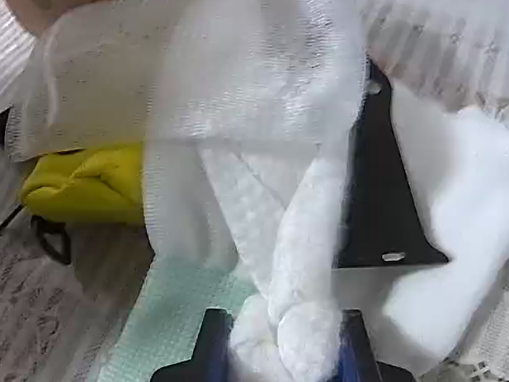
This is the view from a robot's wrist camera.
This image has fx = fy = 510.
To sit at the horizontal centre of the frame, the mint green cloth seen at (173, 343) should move right.
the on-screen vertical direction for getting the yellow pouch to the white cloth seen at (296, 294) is down
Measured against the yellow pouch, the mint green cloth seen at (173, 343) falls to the right in the image.
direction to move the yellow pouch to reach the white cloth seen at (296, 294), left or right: right
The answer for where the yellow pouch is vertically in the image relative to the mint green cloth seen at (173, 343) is up.
